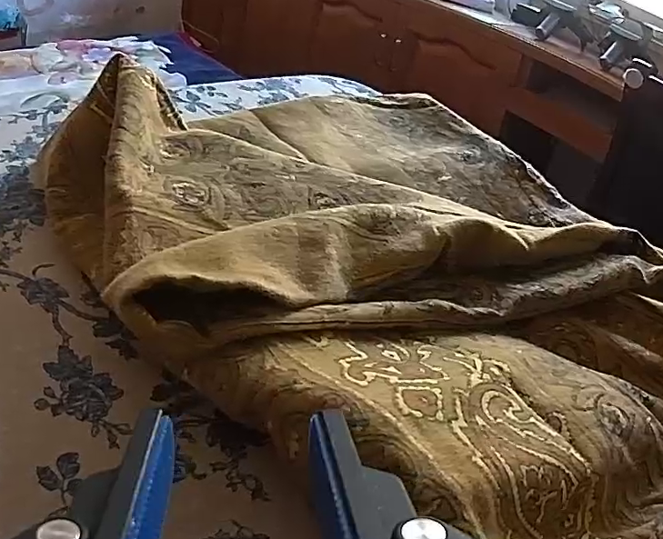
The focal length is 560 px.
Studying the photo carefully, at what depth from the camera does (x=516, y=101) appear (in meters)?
1.284

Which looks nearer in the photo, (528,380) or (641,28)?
(528,380)

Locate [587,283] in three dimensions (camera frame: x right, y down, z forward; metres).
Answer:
(0.125, 0.006, 0.252)

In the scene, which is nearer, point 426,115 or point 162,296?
point 162,296

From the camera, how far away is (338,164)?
13.53 inches

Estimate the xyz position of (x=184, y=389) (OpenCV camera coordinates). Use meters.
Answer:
(-0.055, 0.045, 0.202)

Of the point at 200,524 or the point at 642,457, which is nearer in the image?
the point at 200,524

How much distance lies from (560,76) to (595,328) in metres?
1.199

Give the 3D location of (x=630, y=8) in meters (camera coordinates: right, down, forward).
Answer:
(0.942, -0.783, 1.400)

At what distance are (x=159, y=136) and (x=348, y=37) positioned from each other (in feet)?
4.804

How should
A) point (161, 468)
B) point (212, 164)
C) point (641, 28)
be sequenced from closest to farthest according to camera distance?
point (161, 468)
point (212, 164)
point (641, 28)

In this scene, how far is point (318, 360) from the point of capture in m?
0.172

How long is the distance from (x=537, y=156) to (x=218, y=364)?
55.92 inches

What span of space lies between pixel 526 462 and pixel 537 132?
1.377 metres

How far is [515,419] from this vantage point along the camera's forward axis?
6.66 inches

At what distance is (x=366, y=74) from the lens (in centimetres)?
158.8

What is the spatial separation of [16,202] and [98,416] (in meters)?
0.152

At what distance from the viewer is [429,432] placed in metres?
0.149

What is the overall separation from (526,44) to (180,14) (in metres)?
1.529

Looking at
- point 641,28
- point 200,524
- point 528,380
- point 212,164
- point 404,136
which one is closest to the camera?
point 200,524

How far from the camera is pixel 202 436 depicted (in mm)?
188

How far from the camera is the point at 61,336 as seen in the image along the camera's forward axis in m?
0.206

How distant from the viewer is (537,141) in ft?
4.523
